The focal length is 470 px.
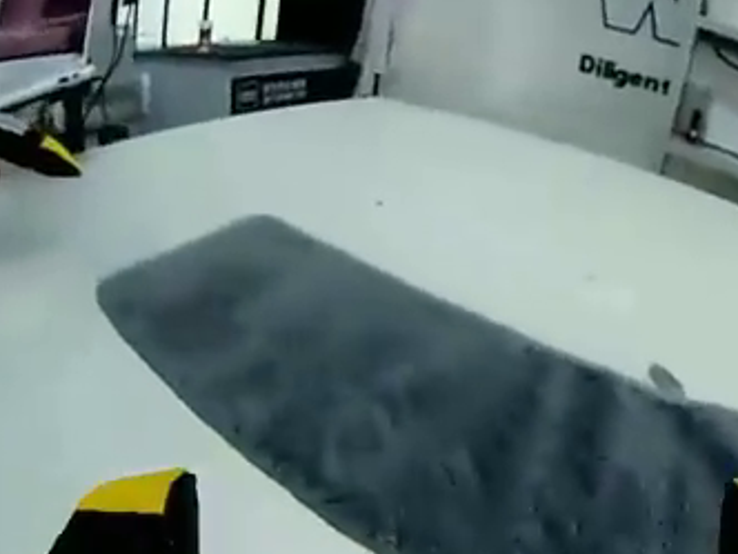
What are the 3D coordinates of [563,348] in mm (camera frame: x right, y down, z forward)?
(133, 50, 302)

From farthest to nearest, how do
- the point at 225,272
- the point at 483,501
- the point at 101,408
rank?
1. the point at 225,272
2. the point at 101,408
3. the point at 483,501

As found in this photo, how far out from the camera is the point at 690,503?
17.6 cm

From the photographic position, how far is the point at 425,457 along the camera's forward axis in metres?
0.213

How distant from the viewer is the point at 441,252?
16.35 inches

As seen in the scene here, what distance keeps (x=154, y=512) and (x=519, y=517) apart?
0.161 meters

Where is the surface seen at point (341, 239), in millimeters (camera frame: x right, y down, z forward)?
(-25, -34, 423)

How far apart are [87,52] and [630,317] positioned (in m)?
0.726

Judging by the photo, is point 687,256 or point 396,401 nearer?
point 396,401

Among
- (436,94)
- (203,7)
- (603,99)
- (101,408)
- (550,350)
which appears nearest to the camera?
(101,408)

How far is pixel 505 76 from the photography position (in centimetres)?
238.4

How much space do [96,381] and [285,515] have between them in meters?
0.144

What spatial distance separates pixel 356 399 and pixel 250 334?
85 mm

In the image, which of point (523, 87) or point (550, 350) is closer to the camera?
point (550, 350)

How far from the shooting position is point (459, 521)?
18.1 centimetres

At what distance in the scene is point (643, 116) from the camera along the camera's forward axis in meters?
2.090

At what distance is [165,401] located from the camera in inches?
9.42

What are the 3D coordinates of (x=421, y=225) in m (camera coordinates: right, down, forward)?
(0.052, -0.051, 0.465)

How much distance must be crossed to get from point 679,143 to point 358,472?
2.024 meters

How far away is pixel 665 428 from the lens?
22.0 cm

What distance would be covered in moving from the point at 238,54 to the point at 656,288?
2.233 metres

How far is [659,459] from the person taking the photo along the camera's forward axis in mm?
204

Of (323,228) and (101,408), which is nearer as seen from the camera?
(101,408)
